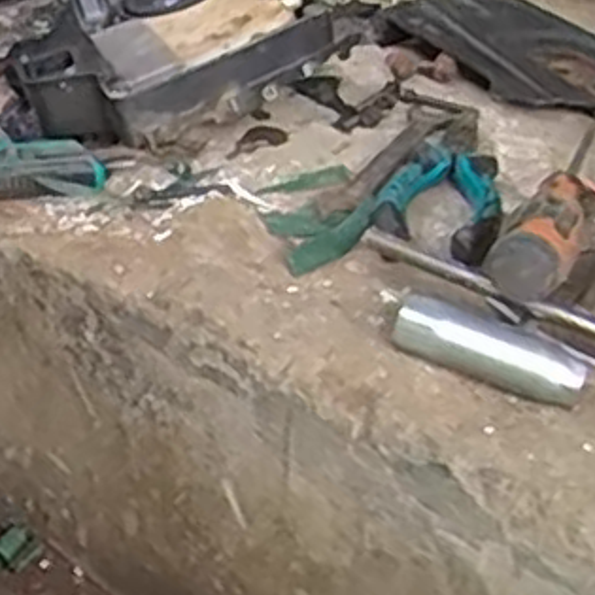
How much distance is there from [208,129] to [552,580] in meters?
0.313

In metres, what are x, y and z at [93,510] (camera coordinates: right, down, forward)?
(-0.097, 0.101, 0.520)

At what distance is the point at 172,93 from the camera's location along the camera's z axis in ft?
1.790

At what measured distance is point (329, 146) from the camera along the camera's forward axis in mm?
577

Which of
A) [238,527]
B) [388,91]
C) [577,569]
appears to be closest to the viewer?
[577,569]

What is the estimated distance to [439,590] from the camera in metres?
0.396

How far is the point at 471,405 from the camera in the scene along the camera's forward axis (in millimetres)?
398

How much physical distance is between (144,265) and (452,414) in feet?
0.495

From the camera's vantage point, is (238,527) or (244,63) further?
(244,63)

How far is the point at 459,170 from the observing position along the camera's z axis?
53.2 cm

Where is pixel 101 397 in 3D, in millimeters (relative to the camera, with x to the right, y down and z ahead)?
(-88, 44, 483)

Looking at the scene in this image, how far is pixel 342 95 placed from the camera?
0.643 metres

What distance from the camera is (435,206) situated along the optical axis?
52.2 cm

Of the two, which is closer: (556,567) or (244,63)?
(556,567)

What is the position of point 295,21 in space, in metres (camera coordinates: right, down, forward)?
(-0.001, -0.149, 0.575)

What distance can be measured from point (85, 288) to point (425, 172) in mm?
174

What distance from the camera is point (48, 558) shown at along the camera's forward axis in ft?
1.819

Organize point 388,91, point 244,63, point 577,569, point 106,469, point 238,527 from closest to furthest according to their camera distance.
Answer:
point 577,569 < point 238,527 < point 106,469 < point 244,63 < point 388,91

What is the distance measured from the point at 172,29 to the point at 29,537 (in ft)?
0.916

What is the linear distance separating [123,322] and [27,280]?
0.064 meters

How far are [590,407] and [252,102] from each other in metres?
0.261

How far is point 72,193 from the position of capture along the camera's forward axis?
0.526 metres

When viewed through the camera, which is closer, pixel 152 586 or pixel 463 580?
pixel 463 580
